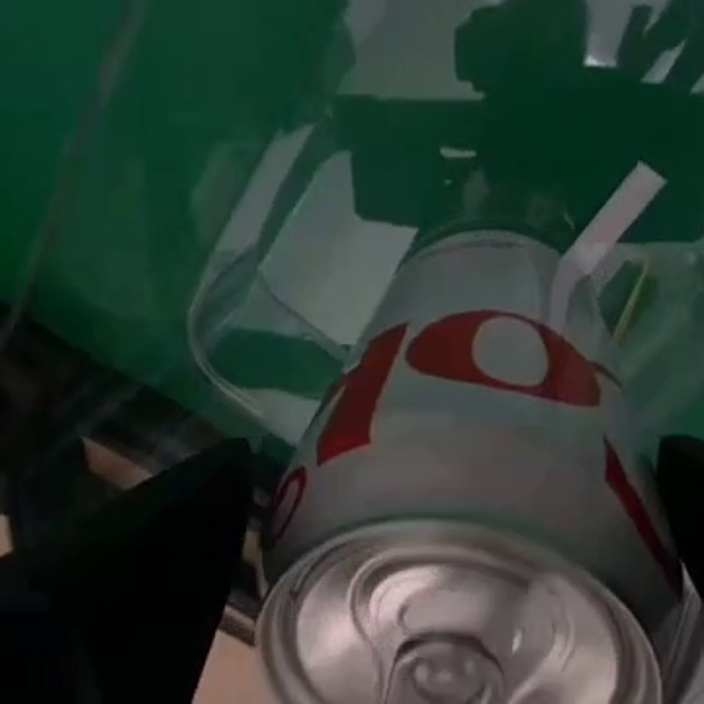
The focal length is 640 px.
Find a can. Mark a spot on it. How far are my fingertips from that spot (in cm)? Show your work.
Where the fingertips would meet: pixel (450, 468), depth ≈ 11.0 cm
Can: pixel (462, 495), depth ≈ 7.7 cm
Forward = object depth − fingertip depth = 7.7 − 11.0 = -3.3 cm
Right of the fingertips ≈ -0.1 cm
Down from the fingertips ≈ -0.2 cm
Total distance = √(forward² + right² + down²) = √((-3.3)² + (-0.1)² + (-0.2)²) = 3.3 cm
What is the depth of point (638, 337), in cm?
20.7
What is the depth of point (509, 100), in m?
0.18
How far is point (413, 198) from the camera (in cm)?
19.5
